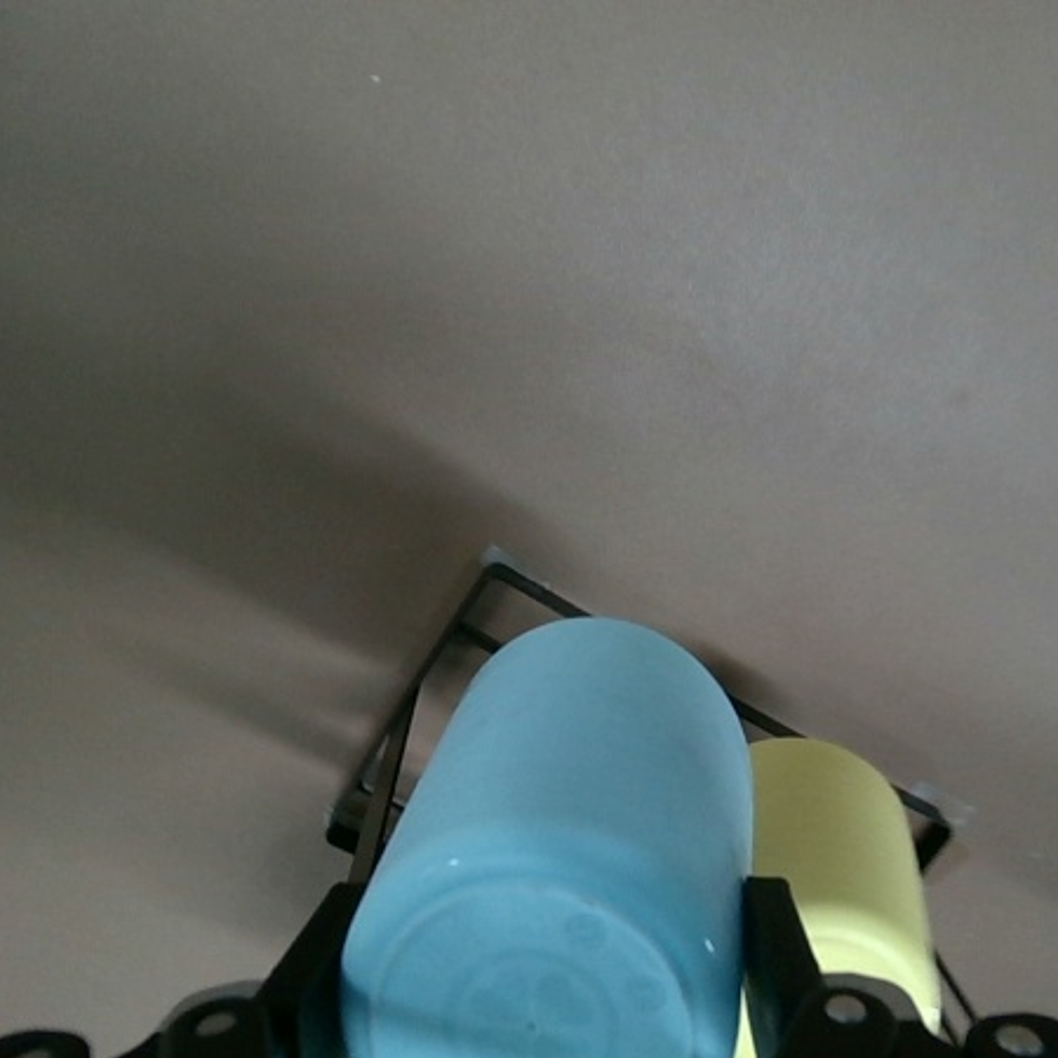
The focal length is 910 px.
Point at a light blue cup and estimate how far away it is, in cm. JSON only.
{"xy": [546, 941], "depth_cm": 12.3}
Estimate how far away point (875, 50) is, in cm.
29.3
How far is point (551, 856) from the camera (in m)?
0.12
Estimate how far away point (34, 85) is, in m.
0.27
